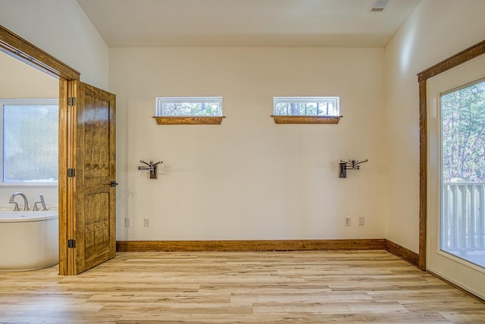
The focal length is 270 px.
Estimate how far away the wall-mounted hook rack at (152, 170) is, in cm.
359.0
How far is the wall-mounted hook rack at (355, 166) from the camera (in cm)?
361.9
